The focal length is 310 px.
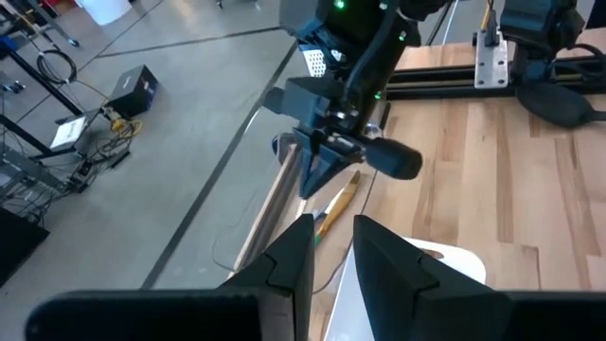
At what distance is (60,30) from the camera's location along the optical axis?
188.17 inches

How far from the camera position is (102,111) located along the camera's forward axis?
9.319ft

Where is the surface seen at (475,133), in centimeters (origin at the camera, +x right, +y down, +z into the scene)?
(27.7, -6.6, 49.7)

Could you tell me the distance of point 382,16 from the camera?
0.898 ft

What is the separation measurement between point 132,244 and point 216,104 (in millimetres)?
1245

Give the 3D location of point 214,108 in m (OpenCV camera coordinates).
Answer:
(-0.741, -0.528, 2.486)

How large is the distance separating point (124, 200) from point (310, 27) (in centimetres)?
225.9

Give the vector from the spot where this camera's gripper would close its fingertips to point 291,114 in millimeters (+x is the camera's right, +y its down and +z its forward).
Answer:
(-24, -75, 179)

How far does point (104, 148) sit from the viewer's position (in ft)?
8.578

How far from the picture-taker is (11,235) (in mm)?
1973

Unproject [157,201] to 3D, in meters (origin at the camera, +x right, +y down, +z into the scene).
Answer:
(-0.964, 0.181, 1.988)

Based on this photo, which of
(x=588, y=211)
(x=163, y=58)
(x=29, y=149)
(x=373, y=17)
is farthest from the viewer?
(x=163, y=58)

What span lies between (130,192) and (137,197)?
0.108 m

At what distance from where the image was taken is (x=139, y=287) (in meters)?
1.599

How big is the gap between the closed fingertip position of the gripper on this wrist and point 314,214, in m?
0.390

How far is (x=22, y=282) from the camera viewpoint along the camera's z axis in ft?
6.250

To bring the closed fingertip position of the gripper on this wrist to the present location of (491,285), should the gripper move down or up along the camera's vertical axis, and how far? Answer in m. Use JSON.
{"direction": "down", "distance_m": 0.112}

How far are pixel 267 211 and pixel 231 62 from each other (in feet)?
8.846

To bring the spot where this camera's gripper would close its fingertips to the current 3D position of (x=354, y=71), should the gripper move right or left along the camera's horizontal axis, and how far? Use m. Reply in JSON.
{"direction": "right", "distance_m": 0.035}

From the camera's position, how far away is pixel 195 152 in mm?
2183

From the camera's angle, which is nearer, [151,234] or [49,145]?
[151,234]

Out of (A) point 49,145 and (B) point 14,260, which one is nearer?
(B) point 14,260

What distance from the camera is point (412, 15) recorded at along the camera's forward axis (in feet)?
0.926

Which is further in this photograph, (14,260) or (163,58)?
(163,58)

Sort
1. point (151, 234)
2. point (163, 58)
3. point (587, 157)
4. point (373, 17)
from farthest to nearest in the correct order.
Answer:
1. point (163, 58)
2. point (151, 234)
3. point (587, 157)
4. point (373, 17)

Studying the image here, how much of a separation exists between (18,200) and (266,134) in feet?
6.106

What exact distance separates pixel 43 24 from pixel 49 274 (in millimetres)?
5035
